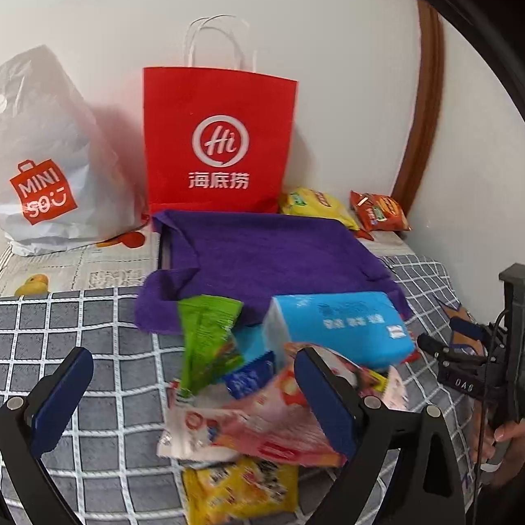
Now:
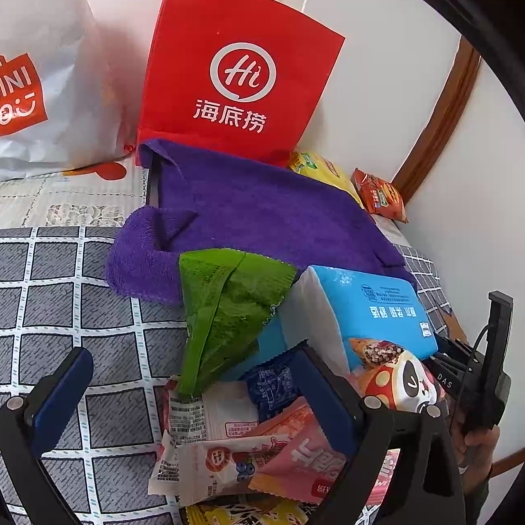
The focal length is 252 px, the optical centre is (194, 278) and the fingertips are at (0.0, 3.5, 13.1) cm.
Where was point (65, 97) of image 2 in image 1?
[87, 190]
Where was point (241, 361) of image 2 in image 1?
[228, 370]
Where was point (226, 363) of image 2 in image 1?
[211, 370]
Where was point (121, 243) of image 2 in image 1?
[141, 297]
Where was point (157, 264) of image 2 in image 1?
[166, 309]
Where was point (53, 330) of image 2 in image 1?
[100, 357]
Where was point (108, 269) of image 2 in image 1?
[135, 316]
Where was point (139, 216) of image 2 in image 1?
[152, 278]
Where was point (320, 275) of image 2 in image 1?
[281, 303]
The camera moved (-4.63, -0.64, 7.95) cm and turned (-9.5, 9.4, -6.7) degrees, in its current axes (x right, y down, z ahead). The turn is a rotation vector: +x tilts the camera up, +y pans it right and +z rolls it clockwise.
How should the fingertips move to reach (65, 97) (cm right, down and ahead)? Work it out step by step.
In image 1: (87, 190)
Lens distortion: too large to triangulate
Estimated depth ≈ 18.1 cm
Right of the camera ≈ -13.1 cm
Down from the camera ≈ -18.5 cm
From the fingertips = (right, down, depth) − fingertips = (-13.1, -18.5, 18.1) − (0.0, 3.5, 13.1) = (-13.1, -22.0, 5.0) cm
Between the fingers? no
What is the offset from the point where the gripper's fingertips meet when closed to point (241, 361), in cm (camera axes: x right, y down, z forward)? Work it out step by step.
In image 1: (228, 370)
Lens distortion: small
Corrected for the turn = (228, 370) rotated by (9.5, -9.4, 6.7) degrees = (178, 325)
Shift in x = 178 − 241 = -63 px
Pixels from centre = 178 − 194 = -16 px
Depth = (focal length × move right − pixels from centre × move ahead) / shift = (252 × (-4.63) − (-16) × 7.95) / (-63) = (-1166.76 − (-127.2)) / (-63) = -1039.56 / (-63) = 16.5 cm
Right of the camera ≈ 3.2 cm
Down from the camera ≈ 5.7 cm
From the fingertips = (right, down, depth) − fingertips = (3.2, 5.7, 16.5) − (0.0, 3.5, 13.1) = (3.2, 2.2, 3.4) cm
Between the fingers? no
